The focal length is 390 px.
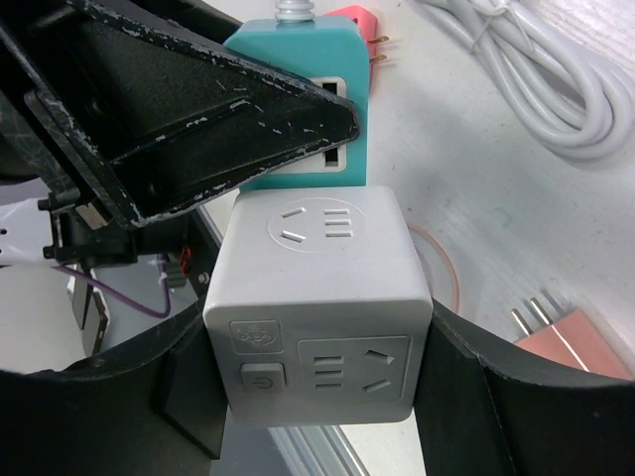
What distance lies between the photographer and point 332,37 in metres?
0.117

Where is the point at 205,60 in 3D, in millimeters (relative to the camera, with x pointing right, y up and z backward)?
(-35, 53, -112)

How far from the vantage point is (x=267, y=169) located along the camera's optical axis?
13.2 cm

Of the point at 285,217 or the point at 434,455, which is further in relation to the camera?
the point at 285,217

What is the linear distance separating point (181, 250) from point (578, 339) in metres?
0.429

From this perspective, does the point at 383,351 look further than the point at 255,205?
No

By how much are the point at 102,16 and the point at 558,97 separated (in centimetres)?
21.5

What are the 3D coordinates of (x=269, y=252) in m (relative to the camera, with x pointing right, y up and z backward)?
(-0.016, -0.002, -0.112)

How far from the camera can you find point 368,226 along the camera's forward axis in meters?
0.119

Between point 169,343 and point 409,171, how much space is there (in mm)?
225

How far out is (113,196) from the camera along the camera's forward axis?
0.410 ft

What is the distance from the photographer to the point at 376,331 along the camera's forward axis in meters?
0.102

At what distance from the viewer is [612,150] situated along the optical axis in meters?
0.195

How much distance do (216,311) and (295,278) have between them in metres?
0.022

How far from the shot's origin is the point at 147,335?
9.2cm

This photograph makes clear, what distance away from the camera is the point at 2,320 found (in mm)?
866

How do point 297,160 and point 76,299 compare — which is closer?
point 297,160

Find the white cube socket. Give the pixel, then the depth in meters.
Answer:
(317, 307), 0.098 meters
